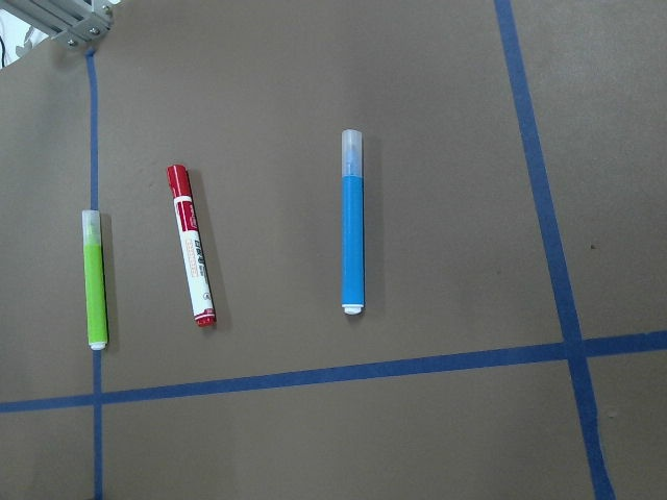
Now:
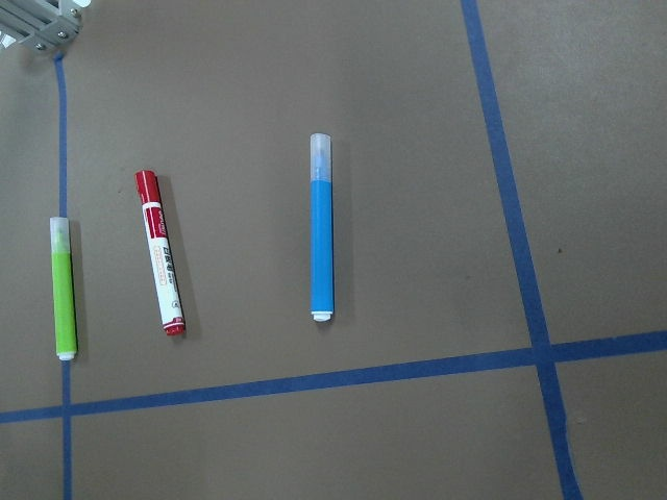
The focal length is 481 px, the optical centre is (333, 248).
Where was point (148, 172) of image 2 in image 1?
[179, 166]
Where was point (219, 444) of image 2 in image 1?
[249, 433]
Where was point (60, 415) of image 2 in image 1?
[92, 403]
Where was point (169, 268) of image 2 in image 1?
[200, 260]
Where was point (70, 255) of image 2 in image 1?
[101, 247]
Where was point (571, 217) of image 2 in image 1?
[604, 214]
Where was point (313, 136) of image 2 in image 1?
[344, 133]
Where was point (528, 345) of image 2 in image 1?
[560, 340]
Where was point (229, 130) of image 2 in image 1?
[260, 126]
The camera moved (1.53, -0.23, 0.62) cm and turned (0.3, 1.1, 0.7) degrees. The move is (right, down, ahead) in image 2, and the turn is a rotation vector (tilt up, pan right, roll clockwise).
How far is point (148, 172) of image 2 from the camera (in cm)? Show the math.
In image 1: (179, 166)
Lens distortion: small
With the camera's turn undone = (179, 166) rotated by (-0.3, -1.1, -0.7) degrees = (168, 170)
Parallax in x = 168 − 148 = 20 px
Pixels from centre = 168 − 333 = -165 px
Depth = (focal length × move right − pixels from centre × move ahead) / parallax = (481 × 1.53 − (-165) × 0.62) / 20 = (735.93 − (-102.3)) / 20 = 838.23 / 20 = 41.9 cm
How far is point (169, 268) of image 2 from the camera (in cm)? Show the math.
In image 1: (200, 260)
Lens distortion: small
With the camera's turn undone = (200, 260) rotated by (-0.3, -1.1, -0.7) degrees = (190, 264)
Parallax in x = 190 − 169 = 21 px
Pixels from centre = 190 − 333 = -143 px
Depth = (focal length × move right − pixels from centre × move ahead) / parallax = (481 × 1.53 − (-143) × 0.62) / 21 = (735.93 − (-88.66)) / 21 = 824.59 / 21 = 39.3 cm
